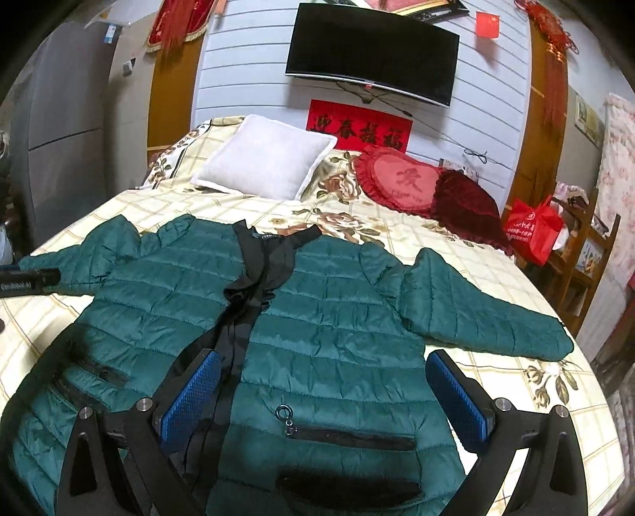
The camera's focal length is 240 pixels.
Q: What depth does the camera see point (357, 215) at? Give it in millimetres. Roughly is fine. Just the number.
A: 712
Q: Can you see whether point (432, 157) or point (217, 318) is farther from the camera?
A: point (432, 157)
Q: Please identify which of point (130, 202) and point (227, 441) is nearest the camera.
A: point (227, 441)
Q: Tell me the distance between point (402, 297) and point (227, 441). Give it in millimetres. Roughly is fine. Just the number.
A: 272
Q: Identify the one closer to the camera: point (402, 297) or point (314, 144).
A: point (402, 297)
